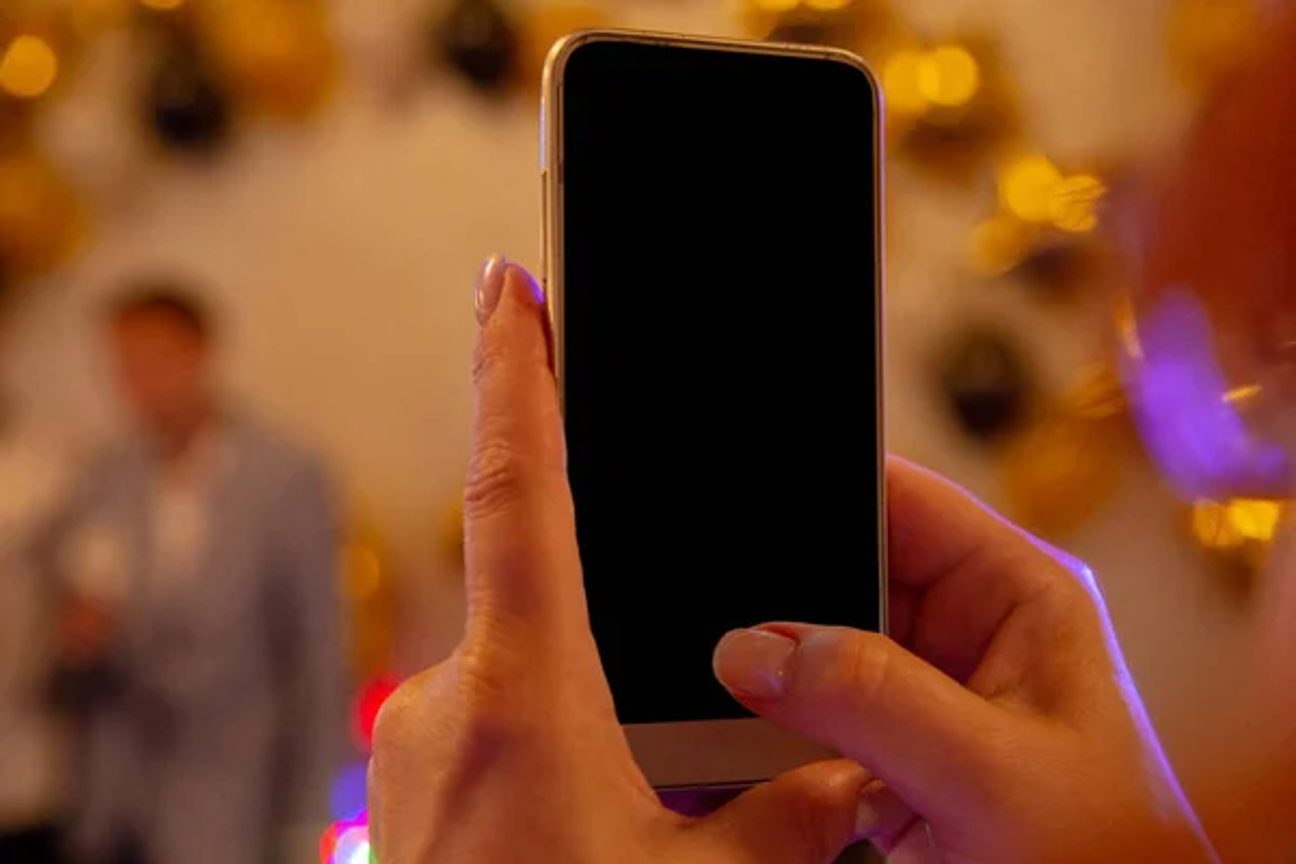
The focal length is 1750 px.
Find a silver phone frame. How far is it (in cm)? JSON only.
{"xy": [703, 737], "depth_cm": 34.6}
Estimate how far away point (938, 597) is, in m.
0.381
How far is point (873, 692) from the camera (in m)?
0.298
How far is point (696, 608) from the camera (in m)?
0.350
